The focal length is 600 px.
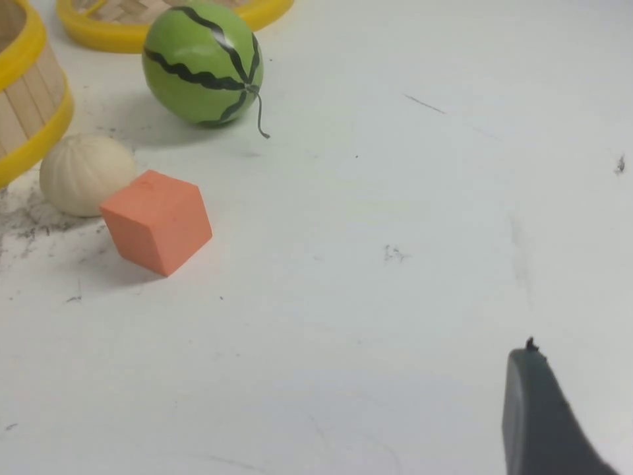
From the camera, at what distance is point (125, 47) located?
0.51 meters

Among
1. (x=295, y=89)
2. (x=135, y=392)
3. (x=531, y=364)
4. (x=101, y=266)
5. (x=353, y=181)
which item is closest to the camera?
(x=531, y=364)

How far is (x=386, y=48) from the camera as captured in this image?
48.4cm

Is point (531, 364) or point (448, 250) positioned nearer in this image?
point (531, 364)

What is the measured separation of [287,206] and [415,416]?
15.3cm

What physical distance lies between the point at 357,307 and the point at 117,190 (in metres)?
0.14

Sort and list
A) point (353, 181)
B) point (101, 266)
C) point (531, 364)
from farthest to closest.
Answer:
1. point (353, 181)
2. point (101, 266)
3. point (531, 364)

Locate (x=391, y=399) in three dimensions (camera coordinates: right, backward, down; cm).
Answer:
(3.2, -24.8, 6.8)

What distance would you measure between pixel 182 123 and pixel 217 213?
4.22 inches

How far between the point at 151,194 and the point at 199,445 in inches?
5.08

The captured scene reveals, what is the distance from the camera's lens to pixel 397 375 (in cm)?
25.7

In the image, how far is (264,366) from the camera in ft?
0.88

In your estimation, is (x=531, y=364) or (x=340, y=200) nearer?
(x=531, y=364)

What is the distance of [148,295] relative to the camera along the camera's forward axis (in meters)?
0.31

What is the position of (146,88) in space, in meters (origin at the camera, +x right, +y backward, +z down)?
(-0.128, -0.469, -0.113)

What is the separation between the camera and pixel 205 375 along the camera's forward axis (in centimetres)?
26.9

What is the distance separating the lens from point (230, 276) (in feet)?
1.03

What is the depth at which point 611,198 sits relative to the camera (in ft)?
1.07

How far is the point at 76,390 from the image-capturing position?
0.27 m

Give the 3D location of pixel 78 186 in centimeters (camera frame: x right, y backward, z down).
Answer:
(-12.9, -33.8, -2.8)

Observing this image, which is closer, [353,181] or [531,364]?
[531,364]

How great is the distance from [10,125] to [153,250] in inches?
5.85

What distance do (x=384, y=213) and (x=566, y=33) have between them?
260 mm
